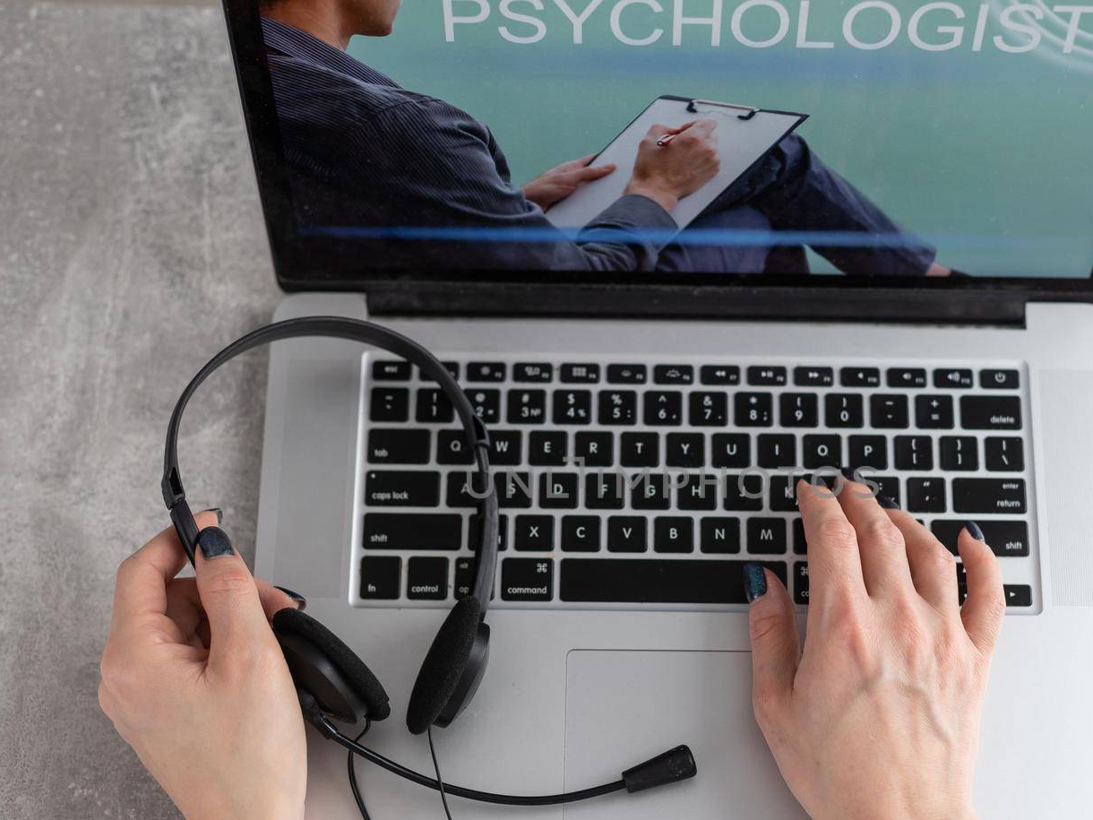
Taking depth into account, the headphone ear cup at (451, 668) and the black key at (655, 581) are 9.3 centimeters apart.
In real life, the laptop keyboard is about 27.2 centimeters long.
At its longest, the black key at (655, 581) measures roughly 8.9 centimeters.
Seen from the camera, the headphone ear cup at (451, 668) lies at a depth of 58.8 centimeters.
